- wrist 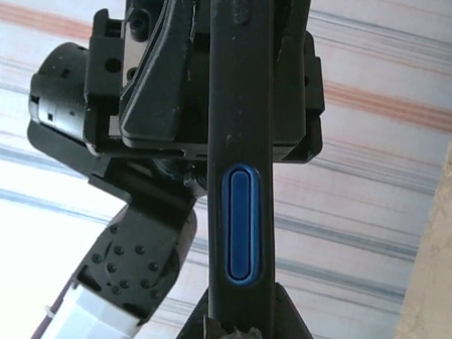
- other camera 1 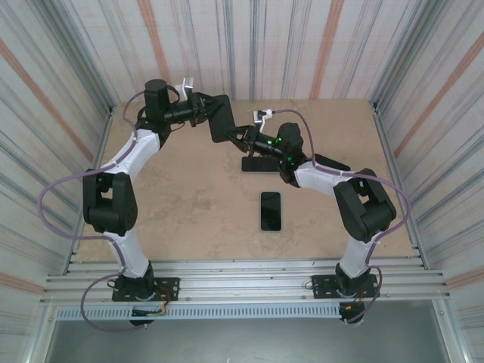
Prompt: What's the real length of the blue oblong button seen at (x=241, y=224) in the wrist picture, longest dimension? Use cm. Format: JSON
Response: {"answer_cm": 2.2}

